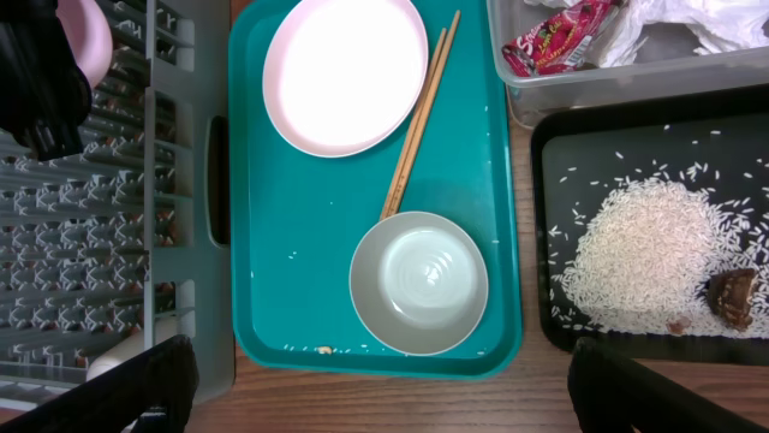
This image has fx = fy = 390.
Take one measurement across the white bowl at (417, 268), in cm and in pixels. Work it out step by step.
Actual size ≈ 12.1 cm
Edges: (418, 212), (418, 354)
Size in pixels = 354 - 212 = 142 px
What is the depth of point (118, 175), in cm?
51.0
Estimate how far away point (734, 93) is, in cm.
27.9
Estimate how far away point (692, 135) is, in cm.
30.4
